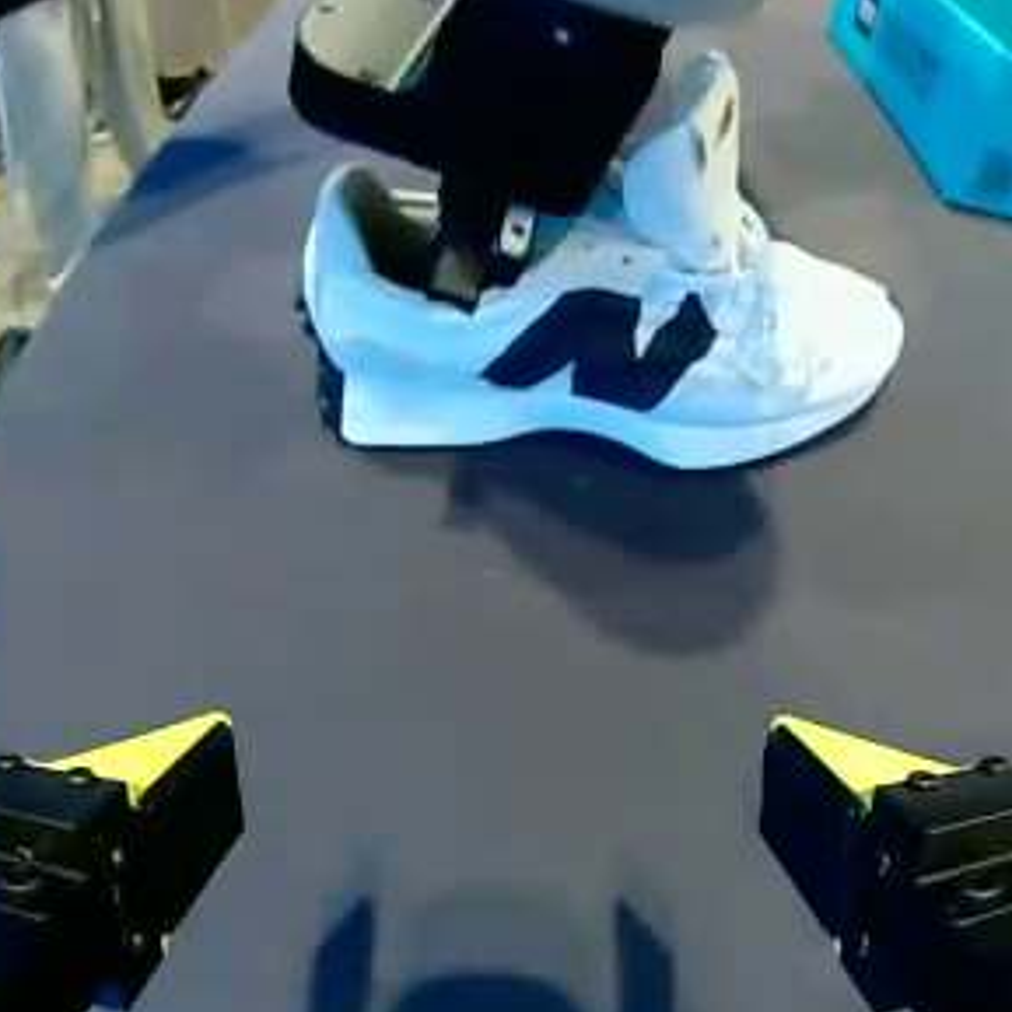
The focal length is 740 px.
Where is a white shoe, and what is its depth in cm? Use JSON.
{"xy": [733, 337], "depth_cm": 30.8}
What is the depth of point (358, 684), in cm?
28.0
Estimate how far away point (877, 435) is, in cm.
35.0
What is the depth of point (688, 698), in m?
0.28
